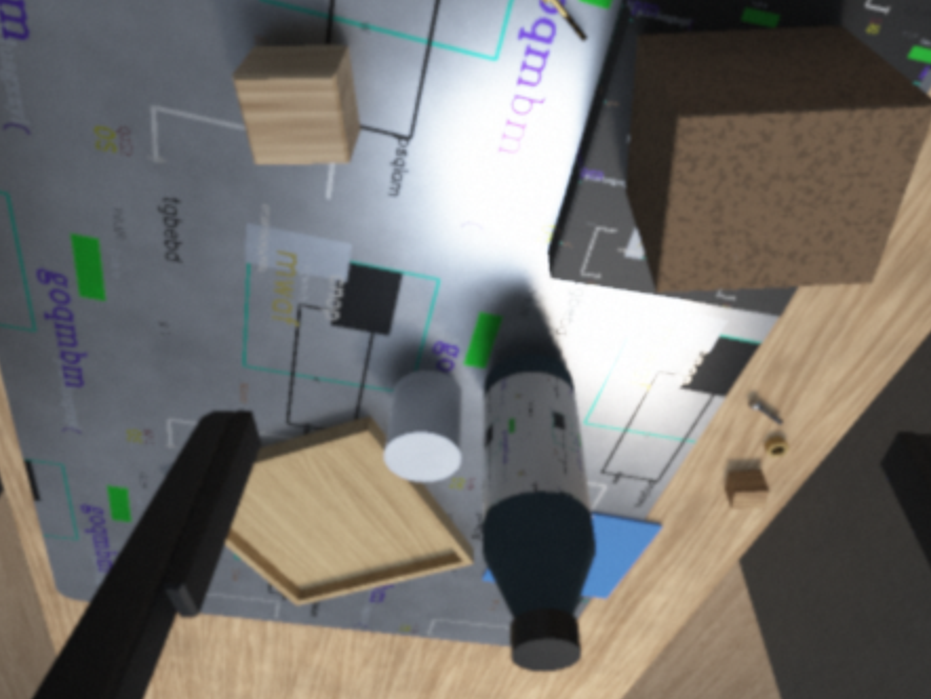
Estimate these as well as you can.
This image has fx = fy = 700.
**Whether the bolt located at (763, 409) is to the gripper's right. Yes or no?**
yes

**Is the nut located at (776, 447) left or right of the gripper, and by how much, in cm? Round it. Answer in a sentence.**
Measured left/right from the fingertips, the nut located at (776, 447) sits 16 centimetres to the right.

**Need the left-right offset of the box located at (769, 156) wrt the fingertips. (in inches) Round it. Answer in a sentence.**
The sideways correction needed to align the end effector with the box located at (769, 156) is 3 inches to the right.

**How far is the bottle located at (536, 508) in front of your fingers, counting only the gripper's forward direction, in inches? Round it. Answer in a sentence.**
The gripper's remaining advance to be level with the bottle located at (536, 508) is 5 inches.

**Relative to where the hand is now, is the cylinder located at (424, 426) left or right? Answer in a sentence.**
In this image, the cylinder located at (424, 426) sits on the gripper's left.

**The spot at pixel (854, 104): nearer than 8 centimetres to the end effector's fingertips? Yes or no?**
no

